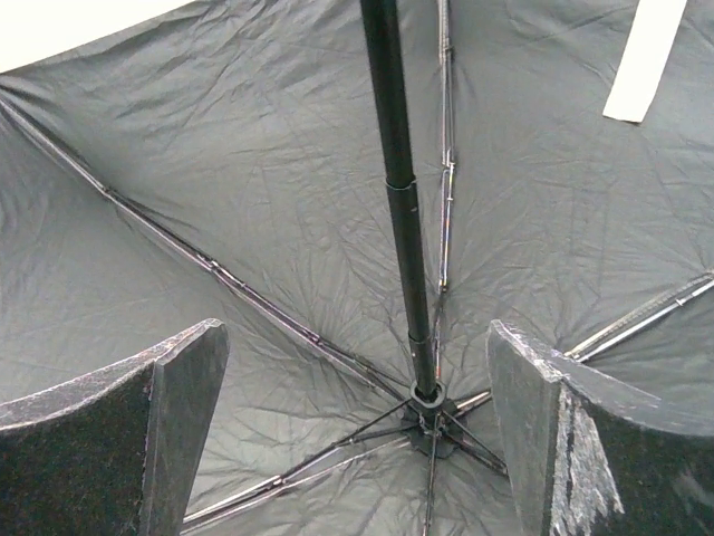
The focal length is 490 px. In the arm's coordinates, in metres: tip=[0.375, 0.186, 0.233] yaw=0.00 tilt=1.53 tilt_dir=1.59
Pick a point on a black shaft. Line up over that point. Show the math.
Black shaft: pixel (408, 254)
Spot straight below the gripper: (444, 495)
Offset right in the image ≈ 0.017 m (measured parallel to the ground, though from here the point appears left of the landing spot)
Offset up in the image ≈ 0.037 m
Image right, in the arm's axes = (cos(yaw), sin(yaw)) = (cos(0.00), sin(0.00)) = (1.000, 0.000)
Image up, in the arm's axes = (-sin(yaw), cos(yaw)) = (0.000, 1.000)
Move = offset right × image right + offset up × image up = 0.017 × (1.000, 0.000) + 0.037 × (0.000, 1.000) = (0.017, 0.037) m
Target = tip + move = (0.375, 0.186) + (0.017, 0.037) = (0.392, 0.223) m
Length of the move = √(0.017² + 0.037²) = 0.041 m
Lined up before the move (within 0.02 m)? 0.041 ≥ 0.02, so no
